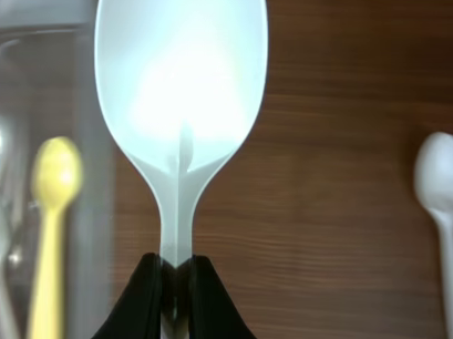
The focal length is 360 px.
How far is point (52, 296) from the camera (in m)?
0.247
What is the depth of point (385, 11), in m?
0.301
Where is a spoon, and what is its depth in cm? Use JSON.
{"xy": [445, 168], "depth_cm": 25.6}
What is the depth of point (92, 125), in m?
0.290
